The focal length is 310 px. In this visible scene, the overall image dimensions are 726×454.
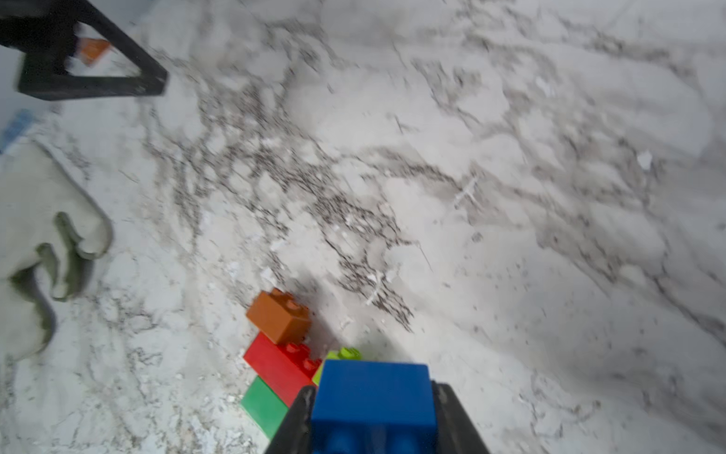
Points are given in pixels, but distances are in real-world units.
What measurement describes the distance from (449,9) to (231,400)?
0.36 meters

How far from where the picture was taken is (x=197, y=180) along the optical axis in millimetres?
315

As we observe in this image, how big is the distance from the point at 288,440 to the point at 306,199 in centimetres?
21.1

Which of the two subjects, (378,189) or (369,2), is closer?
(378,189)

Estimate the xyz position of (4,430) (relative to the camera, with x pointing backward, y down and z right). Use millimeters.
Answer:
(-280, 167, -316)

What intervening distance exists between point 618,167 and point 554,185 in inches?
1.60

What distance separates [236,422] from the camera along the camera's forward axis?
224 mm

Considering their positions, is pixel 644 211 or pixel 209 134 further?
pixel 209 134

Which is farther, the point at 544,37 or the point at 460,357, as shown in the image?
the point at 544,37

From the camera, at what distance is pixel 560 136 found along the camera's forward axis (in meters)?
0.22

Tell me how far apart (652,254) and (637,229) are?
0.051ft

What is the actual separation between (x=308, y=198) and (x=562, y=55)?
0.23 meters

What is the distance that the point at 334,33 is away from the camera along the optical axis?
1.083ft

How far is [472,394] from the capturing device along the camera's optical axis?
7.39 inches

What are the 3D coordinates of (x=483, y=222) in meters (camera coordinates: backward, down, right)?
(-0.220, -0.003, 0.085)

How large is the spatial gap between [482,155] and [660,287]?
0.427 ft

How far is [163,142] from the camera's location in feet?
1.15

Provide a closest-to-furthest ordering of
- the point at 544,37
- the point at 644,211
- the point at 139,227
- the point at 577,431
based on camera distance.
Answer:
the point at 577,431, the point at 644,211, the point at 544,37, the point at 139,227

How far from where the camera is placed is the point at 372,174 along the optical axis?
0.851 ft

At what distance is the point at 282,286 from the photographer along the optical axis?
0.25m

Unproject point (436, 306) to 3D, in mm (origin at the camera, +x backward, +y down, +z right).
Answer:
(-211, 50, 50)

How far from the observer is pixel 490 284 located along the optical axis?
0.20 m

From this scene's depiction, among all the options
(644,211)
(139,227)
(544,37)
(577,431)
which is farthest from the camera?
(139,227)
